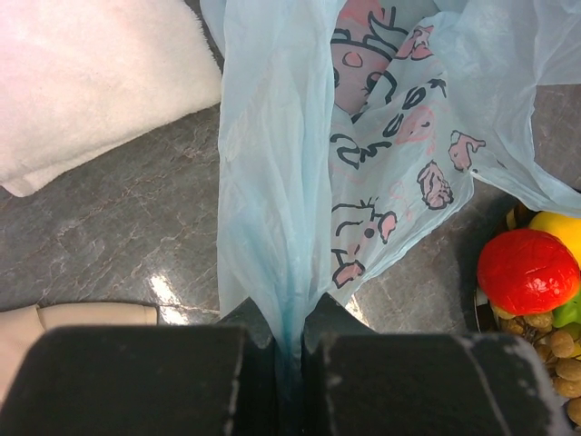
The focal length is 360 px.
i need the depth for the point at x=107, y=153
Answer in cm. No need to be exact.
30 centimetres
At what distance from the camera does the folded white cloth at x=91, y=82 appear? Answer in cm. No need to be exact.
25 centimetres
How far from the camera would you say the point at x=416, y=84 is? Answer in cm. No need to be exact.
33 centimetres
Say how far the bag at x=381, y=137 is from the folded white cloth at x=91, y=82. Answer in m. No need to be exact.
0.24 metres
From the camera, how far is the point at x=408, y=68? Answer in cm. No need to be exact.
33 centimetres
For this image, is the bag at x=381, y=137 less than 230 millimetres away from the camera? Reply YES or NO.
NO
